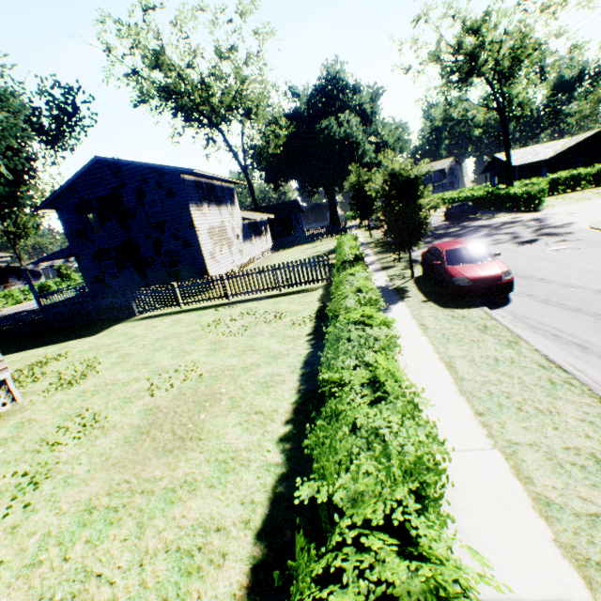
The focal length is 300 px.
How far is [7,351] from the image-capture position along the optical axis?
1694 cm

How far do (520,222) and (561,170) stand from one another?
99.8ft

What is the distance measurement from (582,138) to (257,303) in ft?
171

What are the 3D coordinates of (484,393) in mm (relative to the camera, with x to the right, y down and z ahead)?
(3324, 1692, 5441)

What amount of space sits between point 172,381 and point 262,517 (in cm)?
574

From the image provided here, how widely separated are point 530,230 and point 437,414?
19.5 meters

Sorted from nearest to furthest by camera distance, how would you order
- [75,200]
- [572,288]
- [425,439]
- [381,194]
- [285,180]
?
[425,439]
[572,288]
[381,194]
[75,200]
[285,180]

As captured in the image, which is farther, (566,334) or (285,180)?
(285,180)

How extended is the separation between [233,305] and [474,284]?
37.5ft

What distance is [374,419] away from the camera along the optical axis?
3117mm

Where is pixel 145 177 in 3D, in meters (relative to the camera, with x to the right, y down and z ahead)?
(-10.47, -8.32, 20.25)

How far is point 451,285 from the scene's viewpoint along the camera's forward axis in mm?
9930

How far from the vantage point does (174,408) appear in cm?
739

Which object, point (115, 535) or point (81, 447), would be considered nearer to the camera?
point (115, 535)

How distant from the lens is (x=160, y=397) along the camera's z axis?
8047mm

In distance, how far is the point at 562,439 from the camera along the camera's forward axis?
4219 millimetres

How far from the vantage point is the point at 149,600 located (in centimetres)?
345

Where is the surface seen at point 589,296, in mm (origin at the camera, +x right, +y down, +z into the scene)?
(8206, -120, 8539)

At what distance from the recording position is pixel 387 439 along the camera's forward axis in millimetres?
2578

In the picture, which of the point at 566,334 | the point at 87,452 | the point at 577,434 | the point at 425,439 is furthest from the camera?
the point at 566,334

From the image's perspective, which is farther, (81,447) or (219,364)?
(219,364)

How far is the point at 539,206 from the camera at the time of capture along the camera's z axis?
27.2 m

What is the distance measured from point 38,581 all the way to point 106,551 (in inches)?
32.4
